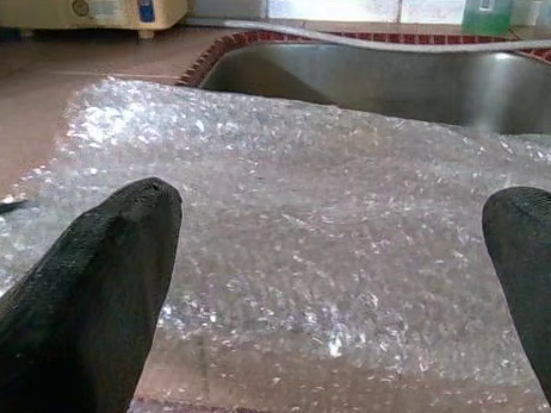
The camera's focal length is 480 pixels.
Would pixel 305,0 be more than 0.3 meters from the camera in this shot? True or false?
True
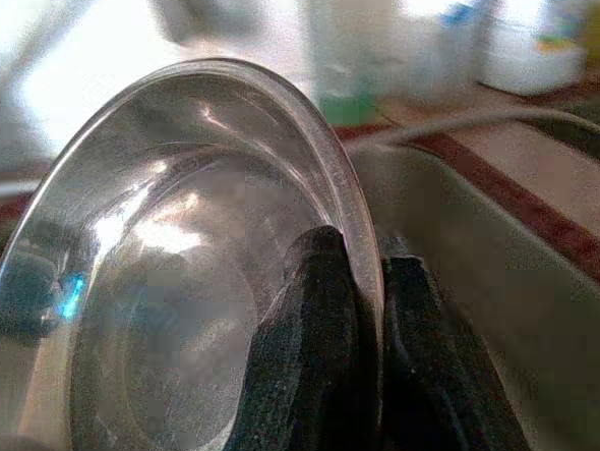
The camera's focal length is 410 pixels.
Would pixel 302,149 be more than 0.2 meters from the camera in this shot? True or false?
False
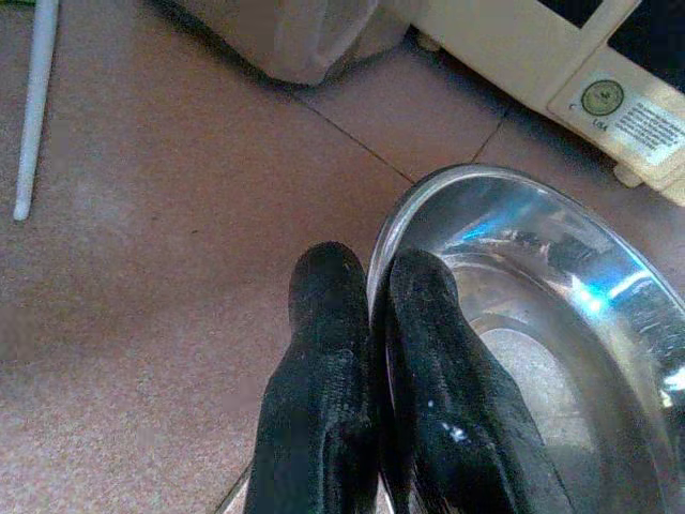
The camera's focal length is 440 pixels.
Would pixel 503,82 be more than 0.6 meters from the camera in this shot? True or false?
False
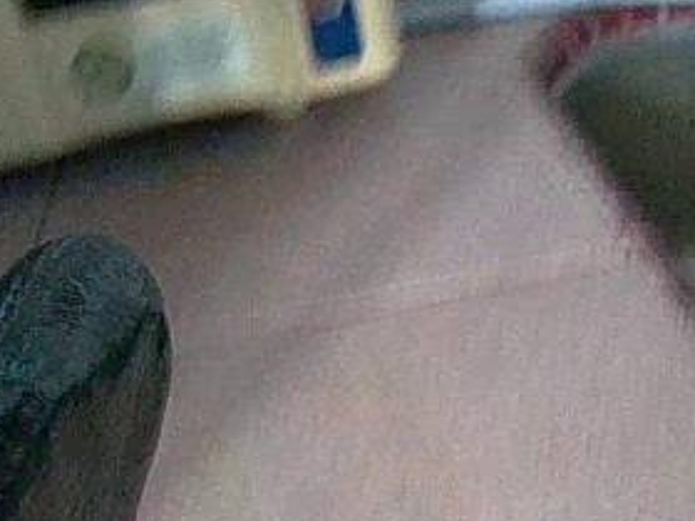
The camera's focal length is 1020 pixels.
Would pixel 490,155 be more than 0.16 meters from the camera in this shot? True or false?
True
